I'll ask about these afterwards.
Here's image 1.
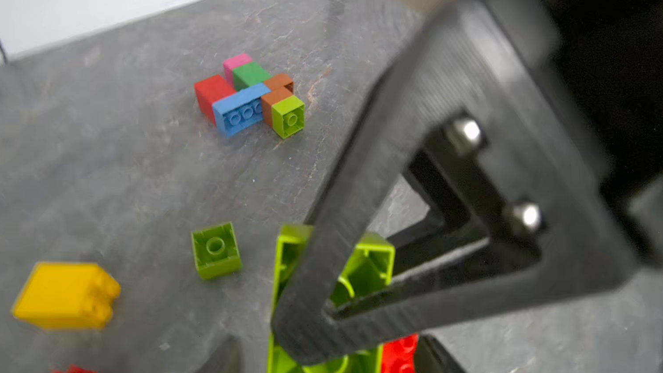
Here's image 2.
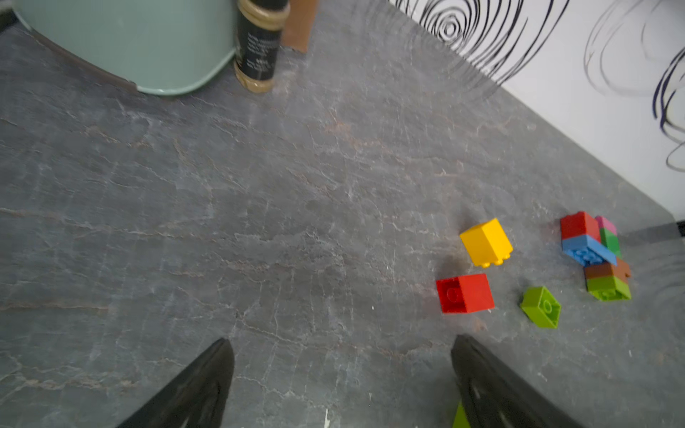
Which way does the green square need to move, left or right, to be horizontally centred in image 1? right
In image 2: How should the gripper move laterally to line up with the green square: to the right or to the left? right
